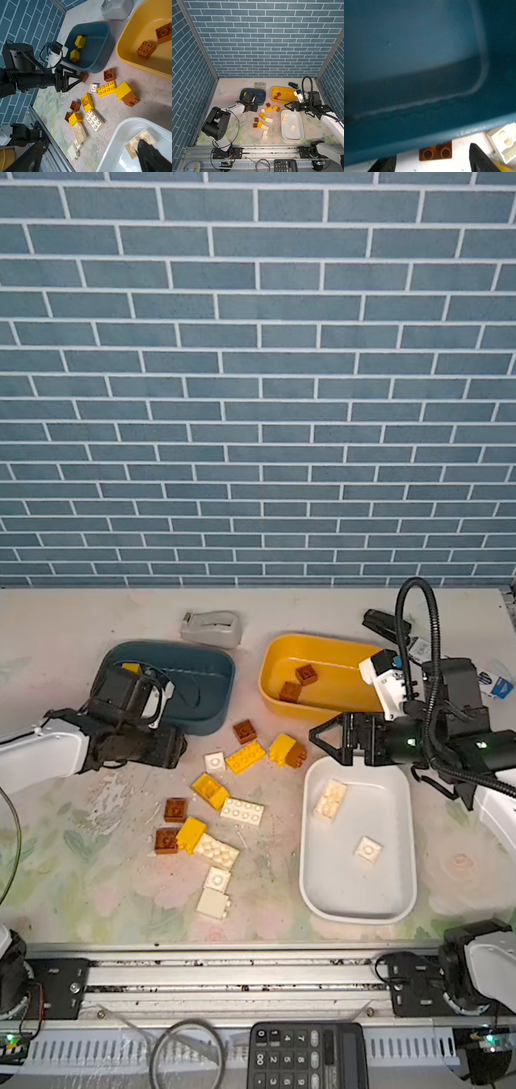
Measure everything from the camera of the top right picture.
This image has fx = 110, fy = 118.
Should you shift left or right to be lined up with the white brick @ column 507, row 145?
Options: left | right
right
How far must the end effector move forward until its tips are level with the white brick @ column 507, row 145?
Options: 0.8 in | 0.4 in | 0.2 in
0.8 in
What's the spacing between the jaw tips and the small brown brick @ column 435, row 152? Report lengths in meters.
0.012 m
